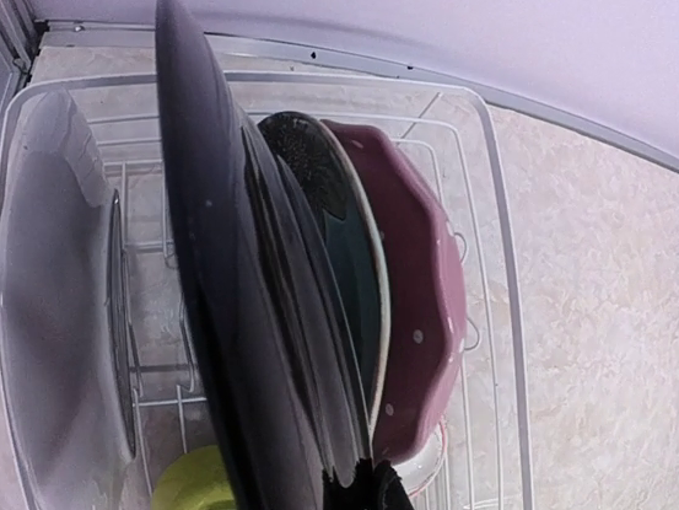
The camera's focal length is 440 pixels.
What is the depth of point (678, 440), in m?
0.473
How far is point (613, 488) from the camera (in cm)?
41.7
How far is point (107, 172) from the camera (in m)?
0.301
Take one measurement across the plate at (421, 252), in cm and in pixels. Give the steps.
Real span ≈ 13.2 cm
Opposite edges: (385, 134), (429, 436)
Span in the image = √((429 − 385)² + (436 − 134)²) = 305 px
